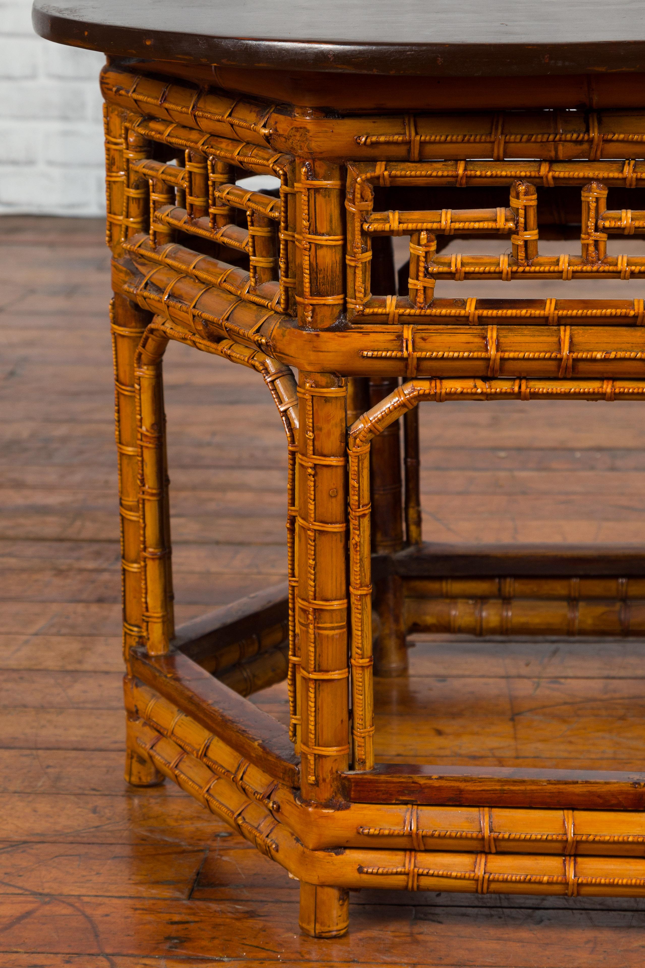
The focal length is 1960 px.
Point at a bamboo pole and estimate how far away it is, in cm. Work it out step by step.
Position in the image: (323, 583)
Endpoints: (320, 374), (323, 800)
Apparent size = √((323 - 320)² + (800 - 374)²) = 426 px
Real size ≈ 41.6 cm
Distance from the camera = focal length · real size / apparent size = 1960 · 41.6 / 426 = 191.4 cm
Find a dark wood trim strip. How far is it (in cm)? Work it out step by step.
Position in the image: (233, 622)
Endpoints: (176, 648), (287, 597)
Apparent size = √((287 - 176)² + (648 - 597)²) = 122 px
Real size ≈ 14.6 cm
Distance from the camera = focal length · real size / apparent size = 1960 · 14.6 / 122 = 234.6 cm
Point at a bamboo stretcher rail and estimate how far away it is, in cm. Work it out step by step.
Position in the image: (188, 105)
Endpoints: (100, 81), (269, 128)
Apparent size = √((269 - 100)² + (128 - 81)²) = 175 px
Real size ≈ 17.0 cm
Distance from the camera = focal length · real size / apparent size = 1960 · 17.0 / 175 = 190.4 cm
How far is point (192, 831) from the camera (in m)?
2.21
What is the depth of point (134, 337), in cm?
213.7
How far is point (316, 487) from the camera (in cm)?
188.7
